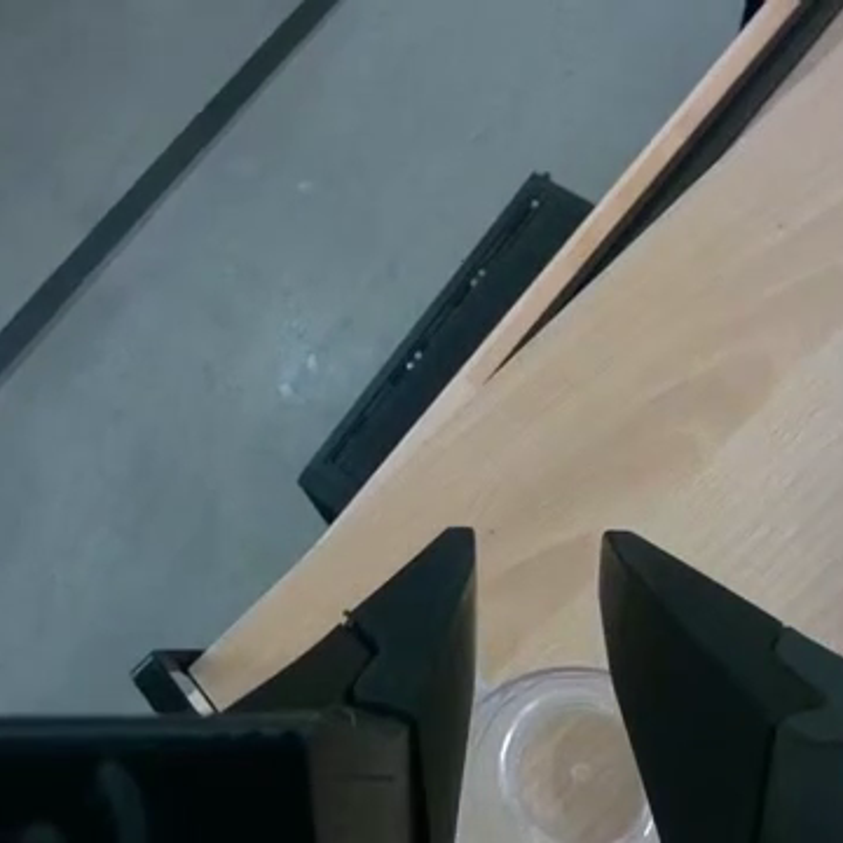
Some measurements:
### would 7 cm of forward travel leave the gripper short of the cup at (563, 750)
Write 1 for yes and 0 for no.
1

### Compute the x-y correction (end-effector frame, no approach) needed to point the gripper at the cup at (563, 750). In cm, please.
2.4 cm right, 15.5 cm down

